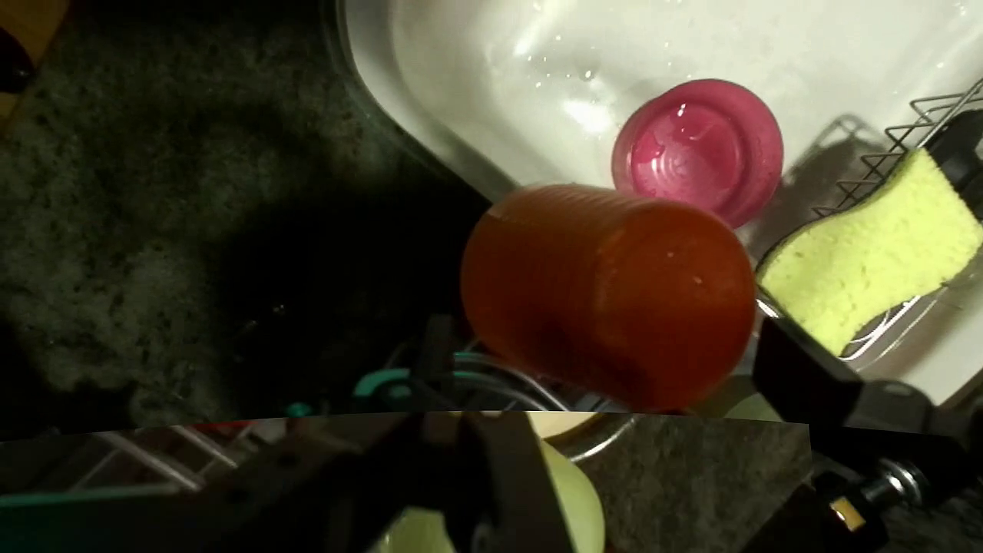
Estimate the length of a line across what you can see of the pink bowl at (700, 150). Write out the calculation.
Real size ≈ 12.7 cm
Edge pixels: (628, 120), (781, 172)
Apparent size = sqrt((781 - 628)^2 + (172 - 120)^2) = 162 px
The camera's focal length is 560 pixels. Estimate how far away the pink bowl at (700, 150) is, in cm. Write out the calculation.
Distance from the camera = focal length * real size / apparent size = 560 * 12.7 / 162 = 43.9 cm
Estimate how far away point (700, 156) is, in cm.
47.7
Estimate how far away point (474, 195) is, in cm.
28.3
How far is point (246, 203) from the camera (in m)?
0.29
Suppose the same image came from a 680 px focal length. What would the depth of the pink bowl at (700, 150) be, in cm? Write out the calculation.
Distance from the camera = focal length * real size / apparent size = 680 * 12.7 / 162 = 53.3 cm
